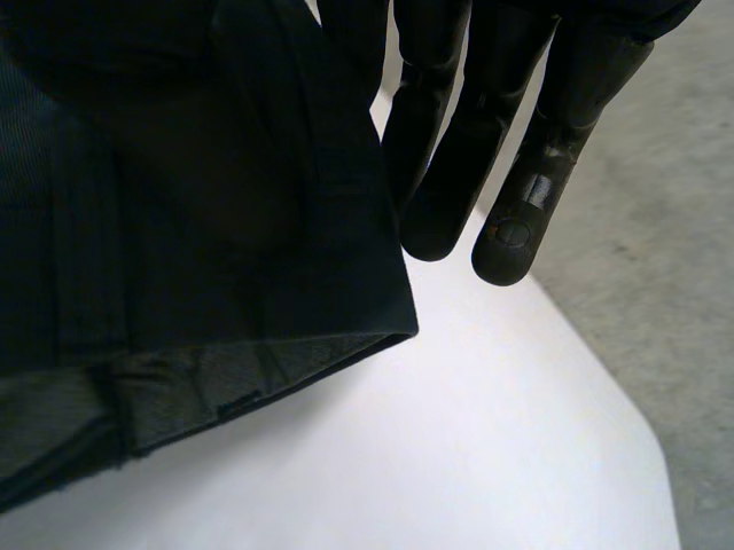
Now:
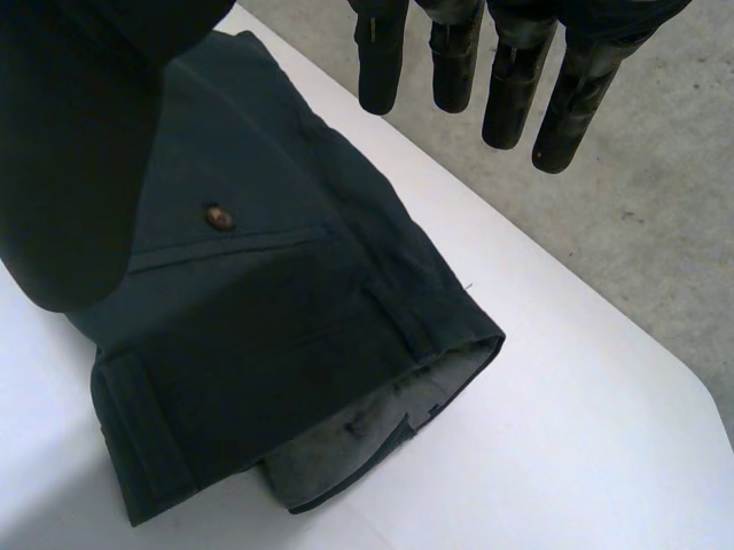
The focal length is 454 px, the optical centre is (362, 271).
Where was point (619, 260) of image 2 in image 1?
[600, 296]
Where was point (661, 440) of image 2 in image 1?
[608, 504]
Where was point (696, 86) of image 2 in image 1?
[724, 125]
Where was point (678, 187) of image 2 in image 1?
[679, 230]
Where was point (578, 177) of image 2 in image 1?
[575, 198]
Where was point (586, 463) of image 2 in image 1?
[524, 529]
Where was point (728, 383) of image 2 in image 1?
[682, 443]
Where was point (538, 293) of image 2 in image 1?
[509, 316]
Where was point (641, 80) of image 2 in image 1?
[667, 106]
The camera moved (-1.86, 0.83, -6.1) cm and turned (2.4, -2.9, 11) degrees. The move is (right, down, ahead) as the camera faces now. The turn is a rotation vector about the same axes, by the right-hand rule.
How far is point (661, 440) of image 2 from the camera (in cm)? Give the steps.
Match in image 1: (608, 504)
Lens distortion: small
Corrected for the turn = (608, 504) rotated by (-2.4, 2.9, -11) degrees = (689, 480)
Shift in y = 480 - 440 = 40 px
Pixels from centre = 480 - 271 = 209 px
Depth = (focal length * move down - pixels from centre * move ahead) / shift = (454 * 0.83 - 209 * (-6.1)) / 40 = (376.82 - (-1274.9)) / 40 = 1651.72 / 40 = 41.3 cm
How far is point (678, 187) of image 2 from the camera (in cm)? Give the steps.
Match in image 1: (679, 230)
Lens distortion: small
Corrected for the turn = (679, 230) rotated by (-2.4, 2.9, -11) degrees = (700, 184)
Shift in x = 700 - 678 = 22 px
Pixels from centre = 700 - 362 = 338 px
Depth = (focal length * move right - pixels from centre * move ahead) / shift = (454 * (-1.86) - 338 * (-6.1)) / 22 = (-844.44 - (-2061.8)) / 22 = 1217.36 / 22 = 55.3 cm
